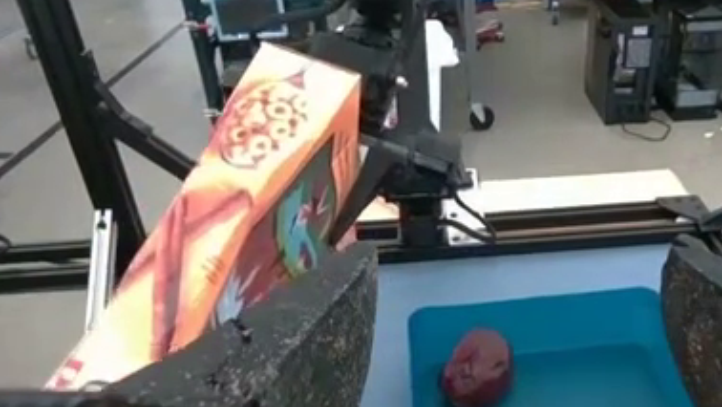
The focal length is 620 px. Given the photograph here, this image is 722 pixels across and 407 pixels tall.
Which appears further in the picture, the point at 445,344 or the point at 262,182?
the point at 445,344

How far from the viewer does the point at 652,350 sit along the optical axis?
23.25 inches

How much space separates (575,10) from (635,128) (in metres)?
2.19

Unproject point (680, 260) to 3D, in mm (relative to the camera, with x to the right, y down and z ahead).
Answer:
(50, 9, 90)

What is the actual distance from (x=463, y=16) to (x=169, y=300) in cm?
314.7

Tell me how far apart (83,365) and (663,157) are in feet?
8.82

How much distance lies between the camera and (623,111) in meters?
2.85

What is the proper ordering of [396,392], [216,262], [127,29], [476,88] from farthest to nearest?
[127,29], [476,88], [396,392], [216,262]

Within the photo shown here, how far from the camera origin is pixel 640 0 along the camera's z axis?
284.4 centimetres

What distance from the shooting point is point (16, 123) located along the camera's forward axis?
3.72 metres

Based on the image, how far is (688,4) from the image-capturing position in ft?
8.87

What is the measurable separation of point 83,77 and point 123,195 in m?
0.15

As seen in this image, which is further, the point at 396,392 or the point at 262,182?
the point at 396,392

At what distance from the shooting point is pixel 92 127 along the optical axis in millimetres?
716

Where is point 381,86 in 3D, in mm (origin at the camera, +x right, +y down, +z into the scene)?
(14, -78, 408)

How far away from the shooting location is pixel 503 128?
2935mm

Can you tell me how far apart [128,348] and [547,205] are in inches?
26.60

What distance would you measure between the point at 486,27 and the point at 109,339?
3991 millimetres

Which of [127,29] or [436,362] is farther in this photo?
[127,29]

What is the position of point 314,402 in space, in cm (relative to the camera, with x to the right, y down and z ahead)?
(-0.5, 2.4, 7.7)

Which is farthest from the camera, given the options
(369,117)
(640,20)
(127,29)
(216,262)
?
(127,29)

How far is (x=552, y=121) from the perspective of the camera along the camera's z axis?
2956mm

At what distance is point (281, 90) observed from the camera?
324mm
